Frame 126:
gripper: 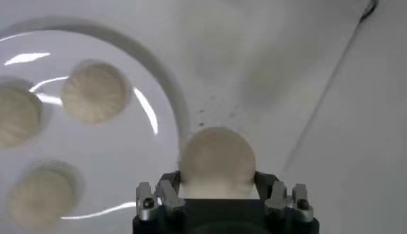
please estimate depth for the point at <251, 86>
442 mm
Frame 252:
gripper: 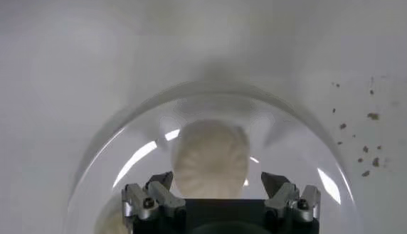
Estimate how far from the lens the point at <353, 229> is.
268 mm
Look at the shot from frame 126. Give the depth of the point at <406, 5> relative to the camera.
406 mm
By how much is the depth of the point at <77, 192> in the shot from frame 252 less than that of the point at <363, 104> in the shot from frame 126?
176 mm
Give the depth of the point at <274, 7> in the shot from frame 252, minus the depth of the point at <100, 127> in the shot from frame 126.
-96 mm
